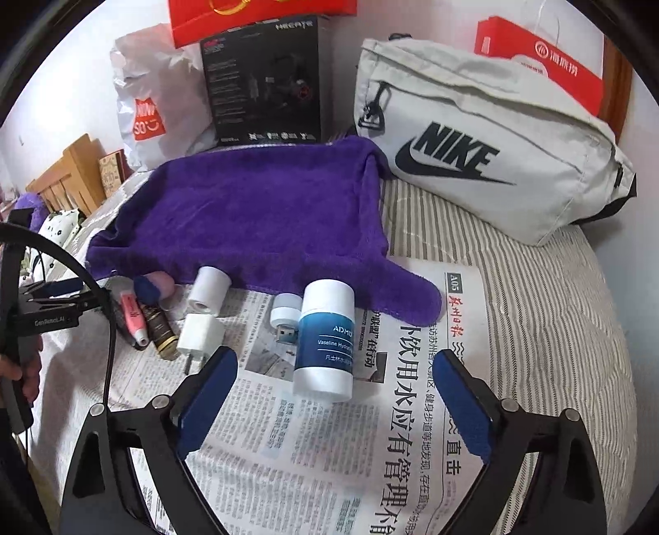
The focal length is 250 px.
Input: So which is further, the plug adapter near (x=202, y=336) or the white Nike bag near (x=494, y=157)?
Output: The white Nike bag is the farther one.
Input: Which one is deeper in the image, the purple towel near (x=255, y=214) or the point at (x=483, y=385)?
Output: That would be the purple towel near (x=255, y=214).
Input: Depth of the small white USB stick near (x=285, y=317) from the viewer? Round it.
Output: I'd say 0.17 metres.
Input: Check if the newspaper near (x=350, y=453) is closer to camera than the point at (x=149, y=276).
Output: yes
